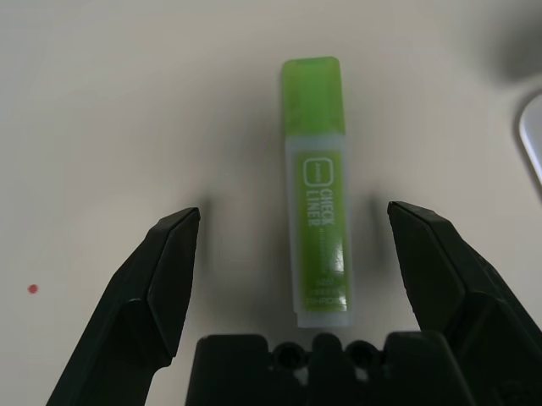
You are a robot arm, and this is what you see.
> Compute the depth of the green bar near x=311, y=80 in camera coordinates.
14.1 cm.
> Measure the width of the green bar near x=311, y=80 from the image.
2.5 cm.
